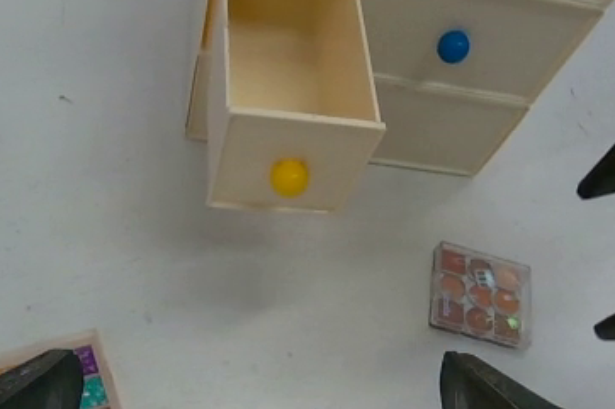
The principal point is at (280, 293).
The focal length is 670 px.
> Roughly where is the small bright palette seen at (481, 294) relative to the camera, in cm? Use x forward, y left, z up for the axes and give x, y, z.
(46.3, -13.9, -0.1)
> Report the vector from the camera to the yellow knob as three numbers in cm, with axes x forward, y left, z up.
(32.5, -0.3, 5.9)
